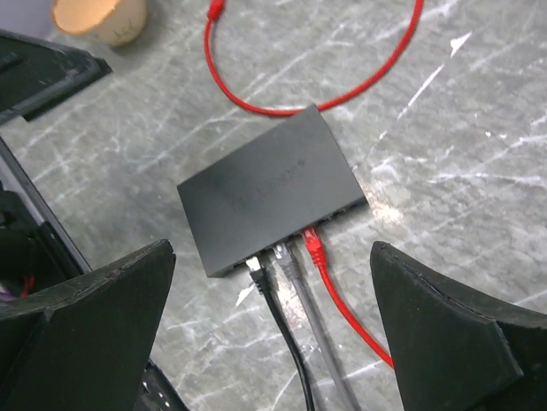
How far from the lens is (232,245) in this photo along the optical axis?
1.040 feet

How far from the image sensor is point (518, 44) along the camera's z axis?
287mm

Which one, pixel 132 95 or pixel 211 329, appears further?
pixel 132 95

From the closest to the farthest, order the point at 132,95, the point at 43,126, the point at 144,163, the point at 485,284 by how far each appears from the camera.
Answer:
the point at 485,284 < the point at 144,163 < the point at 132,95 < the point at 43,126

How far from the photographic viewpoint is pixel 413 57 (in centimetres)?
31.8

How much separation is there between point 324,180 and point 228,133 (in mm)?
131

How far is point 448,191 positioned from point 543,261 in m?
0.083

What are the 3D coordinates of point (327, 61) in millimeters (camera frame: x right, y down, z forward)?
(55, -145, 349)

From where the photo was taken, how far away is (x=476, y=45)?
299mm

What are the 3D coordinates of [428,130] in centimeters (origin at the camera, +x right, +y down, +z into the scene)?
(13.6, -6.5, 30.0)

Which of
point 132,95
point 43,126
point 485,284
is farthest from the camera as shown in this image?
point 43,126

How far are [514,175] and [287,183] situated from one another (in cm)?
18.4

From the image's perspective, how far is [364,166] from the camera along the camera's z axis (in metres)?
0.314

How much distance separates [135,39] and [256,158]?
272 millimetres

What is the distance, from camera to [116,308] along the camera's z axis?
102 millimetres

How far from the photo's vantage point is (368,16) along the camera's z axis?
34.3cm

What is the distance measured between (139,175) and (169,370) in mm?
214

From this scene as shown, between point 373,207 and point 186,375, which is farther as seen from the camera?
point 186,375

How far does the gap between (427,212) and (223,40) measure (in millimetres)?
295

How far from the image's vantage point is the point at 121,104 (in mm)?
441

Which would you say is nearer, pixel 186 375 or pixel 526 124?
pixel 526 124

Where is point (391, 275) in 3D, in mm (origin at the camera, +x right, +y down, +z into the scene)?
(42, 25, 122)

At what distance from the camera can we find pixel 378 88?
0.324 metres
